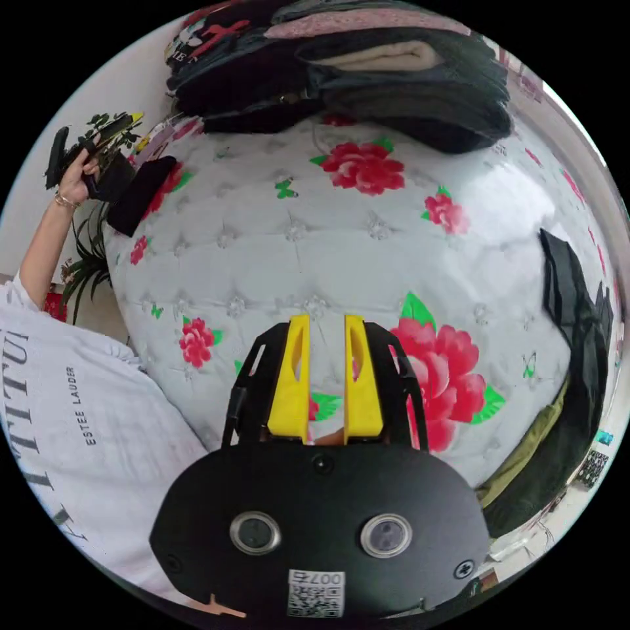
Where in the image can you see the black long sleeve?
(577, 315)

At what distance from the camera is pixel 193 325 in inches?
9.93

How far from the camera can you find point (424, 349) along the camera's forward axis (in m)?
0.203

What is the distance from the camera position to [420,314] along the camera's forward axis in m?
0.207

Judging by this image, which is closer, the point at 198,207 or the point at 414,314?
the point at 414,314

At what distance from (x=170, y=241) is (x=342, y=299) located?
35.3 cm

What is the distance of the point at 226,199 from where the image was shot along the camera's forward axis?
26.4cm

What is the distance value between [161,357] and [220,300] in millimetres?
172

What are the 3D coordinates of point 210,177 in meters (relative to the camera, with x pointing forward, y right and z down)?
(0.278, -0.222, -0.300)

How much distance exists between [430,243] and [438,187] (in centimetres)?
11.6

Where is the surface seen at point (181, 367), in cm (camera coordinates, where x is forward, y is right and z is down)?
(25.2, -22.4, 7.6)

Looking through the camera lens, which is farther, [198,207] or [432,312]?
[198,207]

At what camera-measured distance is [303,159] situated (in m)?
0.248

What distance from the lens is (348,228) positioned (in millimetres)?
228

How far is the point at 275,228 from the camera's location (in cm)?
24.3

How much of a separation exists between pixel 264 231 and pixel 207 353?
19.9 centimetres

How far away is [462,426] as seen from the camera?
186 millimetres
